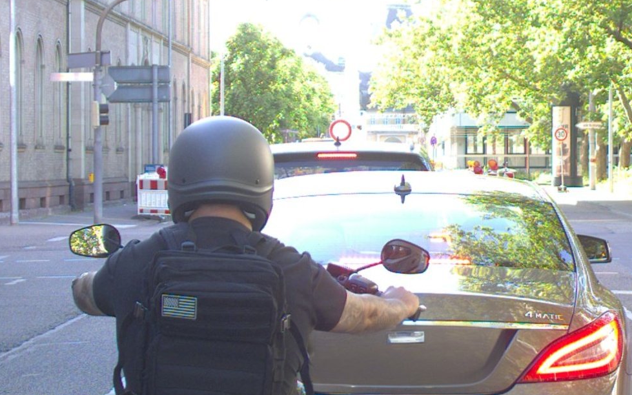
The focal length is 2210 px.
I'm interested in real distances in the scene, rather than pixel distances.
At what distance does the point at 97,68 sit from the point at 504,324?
5364cm

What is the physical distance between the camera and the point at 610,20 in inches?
2836

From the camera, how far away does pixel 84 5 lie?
60.2 m

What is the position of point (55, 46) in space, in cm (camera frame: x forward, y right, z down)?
(5550, -650, -374)

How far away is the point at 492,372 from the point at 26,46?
4456 cm

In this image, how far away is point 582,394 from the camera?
26.1 ft

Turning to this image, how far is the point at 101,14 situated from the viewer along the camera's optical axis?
6107cm

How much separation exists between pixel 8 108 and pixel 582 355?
42.0m

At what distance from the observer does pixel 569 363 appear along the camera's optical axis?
26.1ft

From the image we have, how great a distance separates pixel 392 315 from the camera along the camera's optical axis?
18.1ft

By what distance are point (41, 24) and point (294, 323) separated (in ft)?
162

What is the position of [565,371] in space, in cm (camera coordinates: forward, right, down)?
(805, 91, 63)

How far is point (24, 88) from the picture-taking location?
169 ft

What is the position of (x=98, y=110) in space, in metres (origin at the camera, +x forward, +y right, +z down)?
(61.11, -5.96, -2.37)

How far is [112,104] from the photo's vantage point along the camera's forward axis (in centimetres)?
6382

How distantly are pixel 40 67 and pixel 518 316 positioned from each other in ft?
154

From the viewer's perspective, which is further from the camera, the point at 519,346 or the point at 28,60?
the point at 28,60

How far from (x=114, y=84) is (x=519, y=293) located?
185 feet

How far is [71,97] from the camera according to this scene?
192 feet
